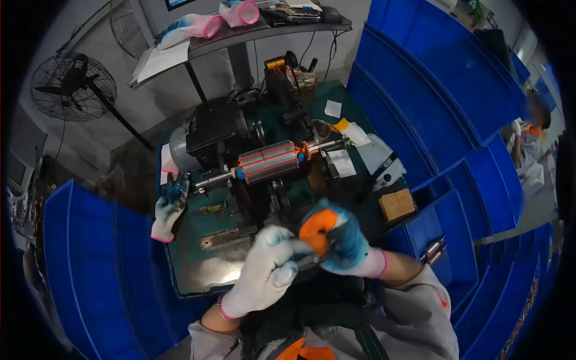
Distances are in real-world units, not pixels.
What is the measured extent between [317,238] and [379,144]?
1.342ft

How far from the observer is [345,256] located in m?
0.184

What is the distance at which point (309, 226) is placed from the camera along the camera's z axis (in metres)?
0.185

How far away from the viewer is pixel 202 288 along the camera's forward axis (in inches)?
14.25

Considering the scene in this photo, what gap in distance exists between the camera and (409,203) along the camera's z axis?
1.381ft

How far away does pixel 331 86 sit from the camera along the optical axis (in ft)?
2.009

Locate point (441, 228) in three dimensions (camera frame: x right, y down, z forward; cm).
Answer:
(69.5, 23.6, 61.2)

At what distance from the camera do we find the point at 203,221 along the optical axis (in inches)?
15.63

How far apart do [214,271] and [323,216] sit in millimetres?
348

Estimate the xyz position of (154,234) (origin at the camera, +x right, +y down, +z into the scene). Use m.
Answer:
(-0.342, 0.144, 0.355)

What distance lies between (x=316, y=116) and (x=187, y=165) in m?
0.388

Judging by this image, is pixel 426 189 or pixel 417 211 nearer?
pixel 417 211

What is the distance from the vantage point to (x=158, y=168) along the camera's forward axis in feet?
1.546

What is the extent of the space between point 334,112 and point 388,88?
0.188m

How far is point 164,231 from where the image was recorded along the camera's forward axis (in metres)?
0.372

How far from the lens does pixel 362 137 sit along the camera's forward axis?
490 mm

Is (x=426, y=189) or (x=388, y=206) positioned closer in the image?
(x=388, y=206)

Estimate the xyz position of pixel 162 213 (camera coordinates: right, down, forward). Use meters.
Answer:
(-0.315, 0.091, 0.372)

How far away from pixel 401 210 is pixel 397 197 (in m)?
0.038

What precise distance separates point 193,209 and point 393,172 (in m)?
0.532
